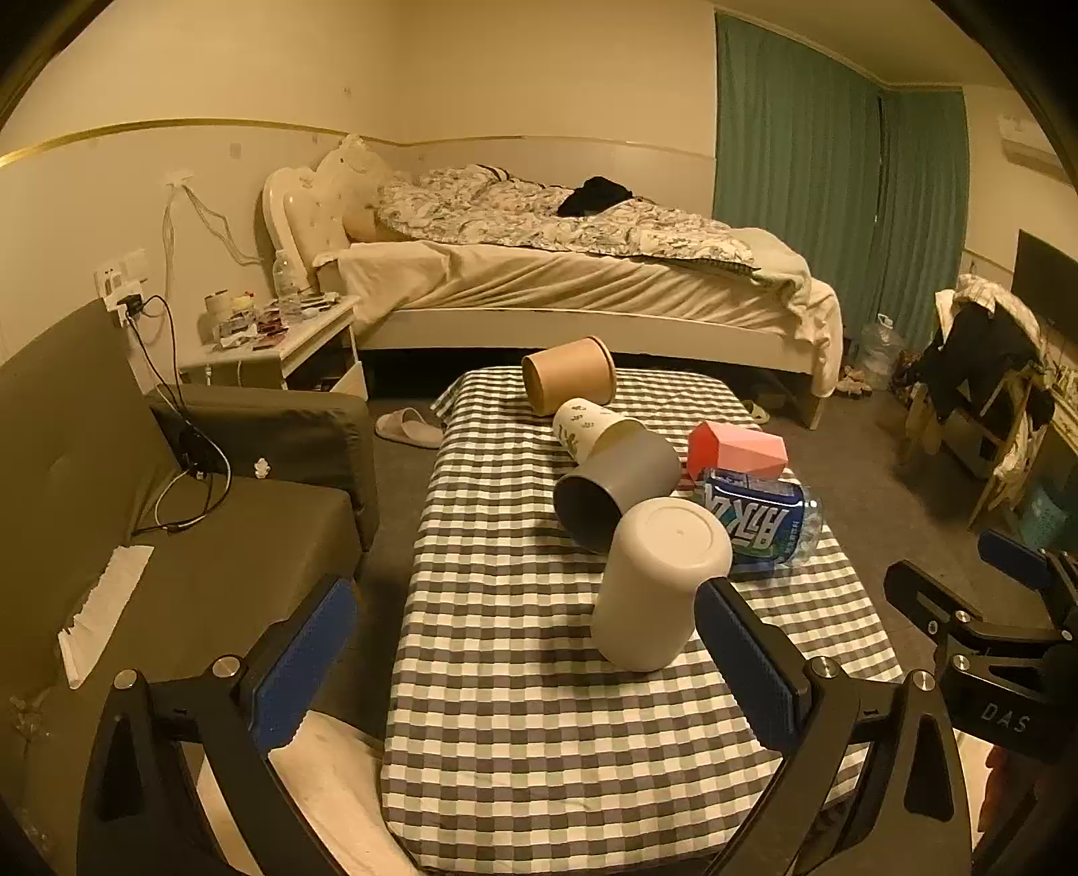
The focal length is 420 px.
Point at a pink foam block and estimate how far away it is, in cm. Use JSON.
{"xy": [716, 445], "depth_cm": 35.5}
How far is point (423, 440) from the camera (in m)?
1.29
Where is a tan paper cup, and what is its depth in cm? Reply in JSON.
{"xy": [578, 369], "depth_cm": 45.2}
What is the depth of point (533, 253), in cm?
120.8
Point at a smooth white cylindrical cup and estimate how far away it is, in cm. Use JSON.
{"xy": [668, 546], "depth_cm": 20.3}
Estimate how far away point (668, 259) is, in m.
1.17
